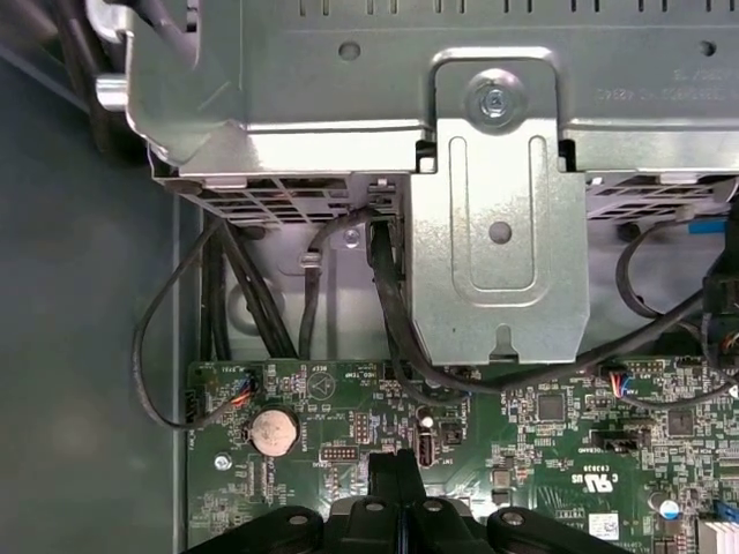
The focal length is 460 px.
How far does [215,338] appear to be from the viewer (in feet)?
0.72

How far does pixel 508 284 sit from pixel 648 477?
0.478 ft

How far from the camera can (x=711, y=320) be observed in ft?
0.68

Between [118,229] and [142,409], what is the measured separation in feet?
0.22

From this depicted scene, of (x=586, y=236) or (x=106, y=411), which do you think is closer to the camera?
(x=586, y=236)

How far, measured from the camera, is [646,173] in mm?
131

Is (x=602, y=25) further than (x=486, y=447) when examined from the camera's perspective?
No

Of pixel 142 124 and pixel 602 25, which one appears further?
pixel 602 25

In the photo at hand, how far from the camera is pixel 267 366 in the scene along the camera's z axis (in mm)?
205

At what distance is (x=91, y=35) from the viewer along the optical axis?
104 mm

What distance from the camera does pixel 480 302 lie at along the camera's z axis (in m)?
0.12

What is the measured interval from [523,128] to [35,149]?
5.12 inches

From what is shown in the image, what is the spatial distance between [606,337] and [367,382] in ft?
0.38

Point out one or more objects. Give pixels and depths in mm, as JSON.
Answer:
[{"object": "bracket", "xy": [497, 231], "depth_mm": 125}, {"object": "coin battery", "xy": [274, 431], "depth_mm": 198}]

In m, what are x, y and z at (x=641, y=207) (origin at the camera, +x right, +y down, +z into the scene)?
(0.109, -0.030, 0.180)

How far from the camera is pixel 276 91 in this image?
12.7 centimetres

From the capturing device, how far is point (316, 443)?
0.668 ft

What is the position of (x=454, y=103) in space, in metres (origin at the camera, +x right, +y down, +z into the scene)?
(0.024, -0.050, 0.127)
